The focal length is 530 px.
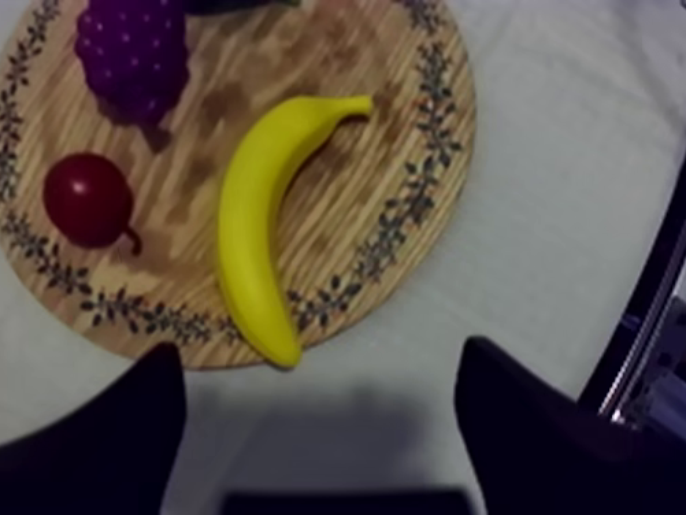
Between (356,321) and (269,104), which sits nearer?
(356,321)

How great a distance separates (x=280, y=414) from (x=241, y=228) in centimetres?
11.1

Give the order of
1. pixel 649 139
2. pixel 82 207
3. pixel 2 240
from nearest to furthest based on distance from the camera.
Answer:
1. pixel 82 207
2. pixel 2 240
3. pixel 649 139

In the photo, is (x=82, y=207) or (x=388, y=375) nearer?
(x=82, y=207)

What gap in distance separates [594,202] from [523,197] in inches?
2.03

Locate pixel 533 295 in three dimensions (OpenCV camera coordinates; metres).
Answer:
(0.115, 0.023, 0.306)

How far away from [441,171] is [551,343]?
0.404ft

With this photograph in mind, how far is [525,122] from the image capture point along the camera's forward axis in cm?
32.0

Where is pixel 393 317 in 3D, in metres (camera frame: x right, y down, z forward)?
(0.029, 0.034, 0.303)

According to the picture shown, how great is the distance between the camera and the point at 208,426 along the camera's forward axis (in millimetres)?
292

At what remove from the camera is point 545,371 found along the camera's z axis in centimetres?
30.1

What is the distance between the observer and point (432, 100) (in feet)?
1.028

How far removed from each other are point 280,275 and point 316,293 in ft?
0.076

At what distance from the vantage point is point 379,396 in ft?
0.973

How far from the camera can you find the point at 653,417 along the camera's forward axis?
0.881 ft

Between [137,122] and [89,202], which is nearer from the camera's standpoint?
[89,202]

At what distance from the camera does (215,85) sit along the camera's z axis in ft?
1.052

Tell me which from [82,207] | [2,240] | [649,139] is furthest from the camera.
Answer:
[649,139]

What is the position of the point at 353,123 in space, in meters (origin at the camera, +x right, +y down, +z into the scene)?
(0.007, -0.082, 0.319)

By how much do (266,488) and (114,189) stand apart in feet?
0.633

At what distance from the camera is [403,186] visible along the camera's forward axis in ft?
1.003

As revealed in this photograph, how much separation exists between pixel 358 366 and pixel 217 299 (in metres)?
0.089

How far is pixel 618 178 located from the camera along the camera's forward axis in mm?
317
